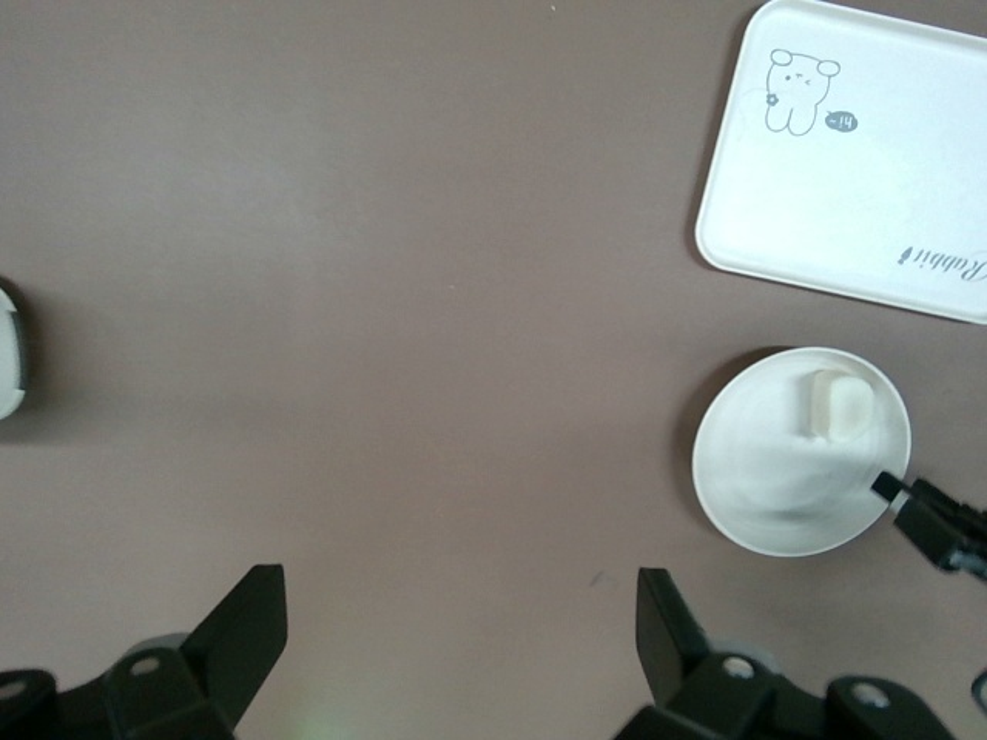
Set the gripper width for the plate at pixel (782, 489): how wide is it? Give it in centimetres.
roughly 20.2 centimetres
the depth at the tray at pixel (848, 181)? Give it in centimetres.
roughly 51.1 centimetres
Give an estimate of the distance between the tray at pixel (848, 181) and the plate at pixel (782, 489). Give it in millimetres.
roughly 285 millimetres
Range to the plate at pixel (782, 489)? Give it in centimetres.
roughly 57.2 centimetres
